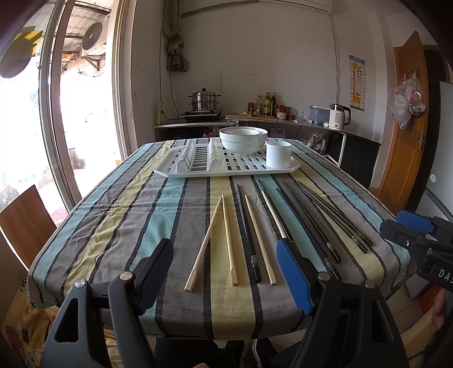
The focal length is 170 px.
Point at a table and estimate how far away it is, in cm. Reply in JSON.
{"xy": [127, 226], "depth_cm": 25.4}
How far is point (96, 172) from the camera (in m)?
2.07
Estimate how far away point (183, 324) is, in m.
0.13
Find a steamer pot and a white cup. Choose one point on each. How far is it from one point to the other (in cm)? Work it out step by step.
Steamer pot: at (204, 101), depth ≈ 140.5 cm
White cup: at (278, 154), depth ≈ 41.3 cm
Difference in the image plane ≈ 79.9 cm
Depth difference = 140.5 − 41.3 = 99.2 cm
Total distance = √(difference in the image plane² + depth difference²) = √(79.9² + 99.2²) = 127.4 cm
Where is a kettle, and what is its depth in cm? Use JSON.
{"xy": [338, 115], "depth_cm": 115.2}
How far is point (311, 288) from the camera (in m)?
0.06
